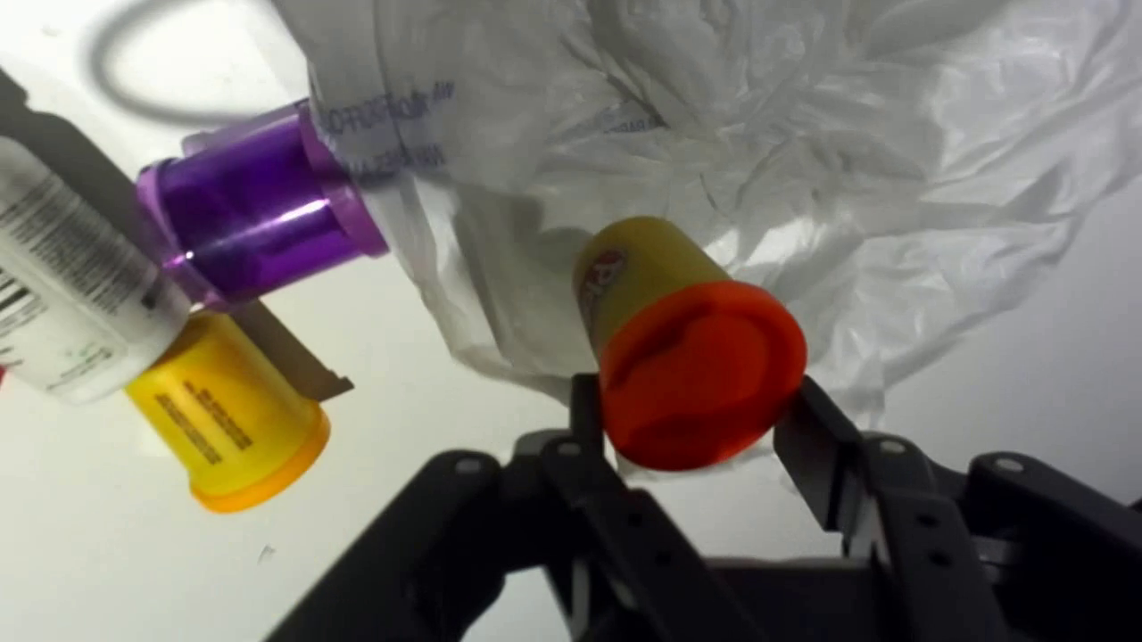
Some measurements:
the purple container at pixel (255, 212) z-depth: 0.18m.
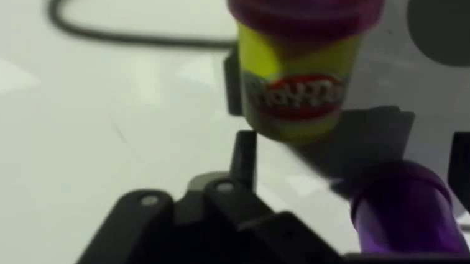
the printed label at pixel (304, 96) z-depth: 0.14m.
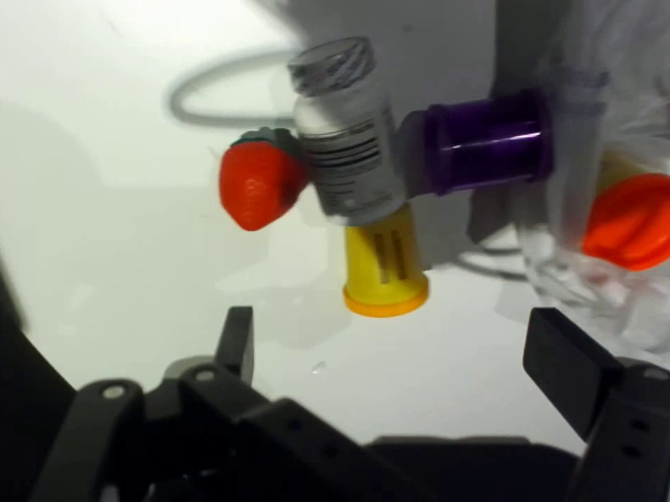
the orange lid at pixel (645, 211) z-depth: 0.24m.
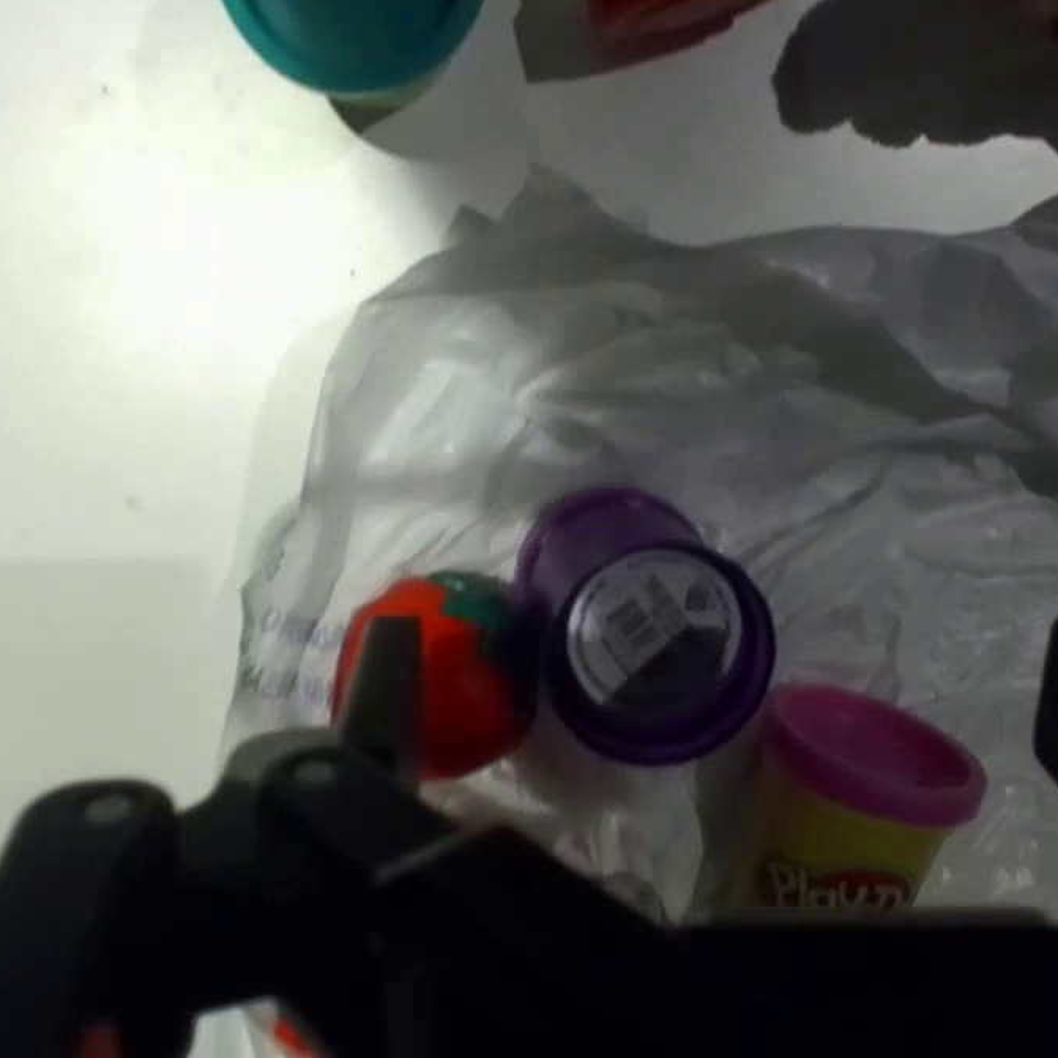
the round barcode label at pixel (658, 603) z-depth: 0.23m.
